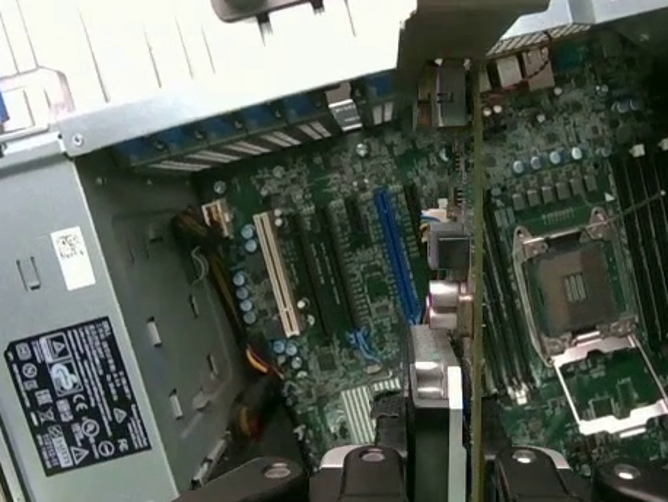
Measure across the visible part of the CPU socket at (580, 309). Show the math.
True size ≈ 13.7 cm
Edges: (556, 231), (619, 433)
Size in pixels = sqrt((619 - 556)^2 + (433 - 231)^2) = 212 px
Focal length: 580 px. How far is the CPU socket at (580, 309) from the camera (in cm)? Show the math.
Distance = focal length * true size / size in pixels = 580 * 13.7 / 212 = 37.5 cm
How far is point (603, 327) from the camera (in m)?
0.406
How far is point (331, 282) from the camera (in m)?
0.401
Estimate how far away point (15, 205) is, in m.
0.248
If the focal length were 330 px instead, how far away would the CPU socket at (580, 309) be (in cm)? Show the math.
Distance = focal length * true size / size in pixels = 330 * 13.7 / 212 = 21.3 cm
